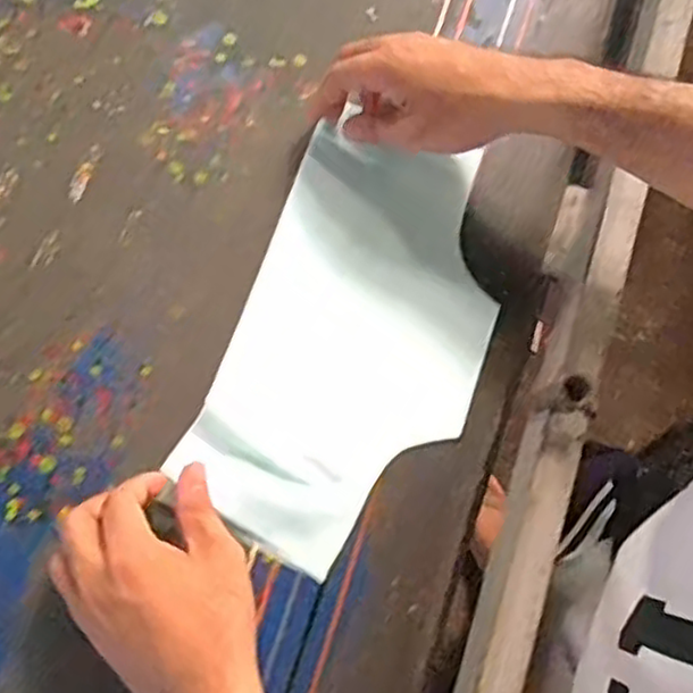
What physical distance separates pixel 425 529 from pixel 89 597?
212mm

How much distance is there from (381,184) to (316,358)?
13.3cm

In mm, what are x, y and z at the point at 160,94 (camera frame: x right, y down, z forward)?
(-139, -188, 574)

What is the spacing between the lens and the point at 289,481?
0.502 meters

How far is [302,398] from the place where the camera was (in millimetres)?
517

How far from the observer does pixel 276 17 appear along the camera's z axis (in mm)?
591

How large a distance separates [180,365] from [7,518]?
0.146 meters

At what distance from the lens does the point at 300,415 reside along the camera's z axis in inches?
20.26

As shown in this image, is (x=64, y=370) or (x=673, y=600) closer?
(x=673, y=600)

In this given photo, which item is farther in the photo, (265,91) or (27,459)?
(265,91)

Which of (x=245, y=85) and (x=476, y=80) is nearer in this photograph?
(x=476, y=80)

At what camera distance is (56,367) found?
0.525 meters

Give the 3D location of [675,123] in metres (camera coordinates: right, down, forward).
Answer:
(0.184, -0.125, 0.432)

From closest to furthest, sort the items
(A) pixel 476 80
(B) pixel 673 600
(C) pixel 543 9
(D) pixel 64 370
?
(B) pixel 673 600 < (A) pixel 476 80 < (D) pixel 64 370 < (C) pixel 543 9

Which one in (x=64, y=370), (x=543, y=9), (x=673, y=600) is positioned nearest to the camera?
(x=673, y=600)

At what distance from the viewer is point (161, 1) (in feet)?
1.945

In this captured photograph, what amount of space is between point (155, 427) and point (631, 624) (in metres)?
0.308

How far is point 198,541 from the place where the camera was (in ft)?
1.410

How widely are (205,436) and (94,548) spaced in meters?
0.099

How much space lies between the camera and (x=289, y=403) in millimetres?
514

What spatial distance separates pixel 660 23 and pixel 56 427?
55.0 cm

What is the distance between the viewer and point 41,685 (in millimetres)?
476

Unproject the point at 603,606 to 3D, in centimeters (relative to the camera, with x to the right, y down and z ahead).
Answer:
(15.4, 15.5, 46.6)
